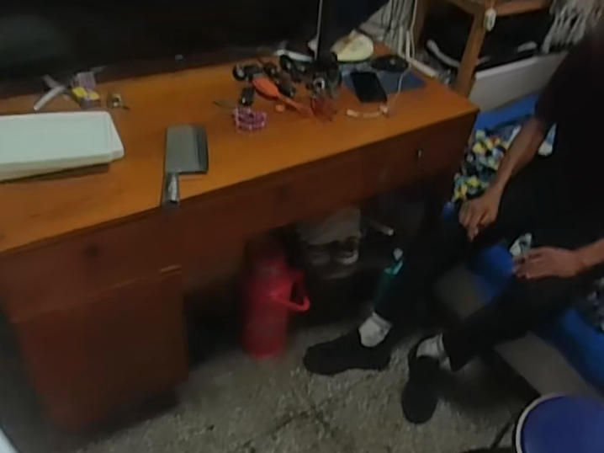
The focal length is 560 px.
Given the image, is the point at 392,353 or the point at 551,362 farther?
the point at 392,353

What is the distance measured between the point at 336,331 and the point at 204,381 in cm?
41.2

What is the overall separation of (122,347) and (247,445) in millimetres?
440

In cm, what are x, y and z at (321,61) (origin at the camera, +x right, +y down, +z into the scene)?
(5.4, -44.7, 151.0)

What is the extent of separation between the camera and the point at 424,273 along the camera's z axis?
1693 millimetres

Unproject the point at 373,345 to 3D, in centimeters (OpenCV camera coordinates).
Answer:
(21.2, 35.1, 164.1)

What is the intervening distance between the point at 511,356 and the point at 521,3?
112.2 centimetres

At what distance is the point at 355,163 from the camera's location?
1.472 m

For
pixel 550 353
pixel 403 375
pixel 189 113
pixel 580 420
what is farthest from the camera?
pixel 403 375

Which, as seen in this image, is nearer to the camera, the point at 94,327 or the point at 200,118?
the point at 200,118

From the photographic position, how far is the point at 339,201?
1.593 m

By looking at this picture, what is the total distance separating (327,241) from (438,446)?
664mm

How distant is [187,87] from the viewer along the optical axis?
1.412 meters

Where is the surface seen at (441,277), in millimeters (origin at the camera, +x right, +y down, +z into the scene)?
(420, 153, 1675)

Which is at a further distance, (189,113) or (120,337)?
(120,337)

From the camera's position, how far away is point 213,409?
1557 mm

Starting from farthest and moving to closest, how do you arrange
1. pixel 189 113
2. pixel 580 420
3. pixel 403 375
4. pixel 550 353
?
pixel 403 375 → pixel 550 353 → pixel 189 113 → pixel 580 420

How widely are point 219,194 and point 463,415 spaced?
0.957 m

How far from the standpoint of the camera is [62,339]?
1.506 metres

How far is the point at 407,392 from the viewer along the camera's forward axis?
165.7cm

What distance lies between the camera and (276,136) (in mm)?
1285

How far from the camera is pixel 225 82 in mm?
1428

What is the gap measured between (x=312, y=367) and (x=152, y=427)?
48.1cm
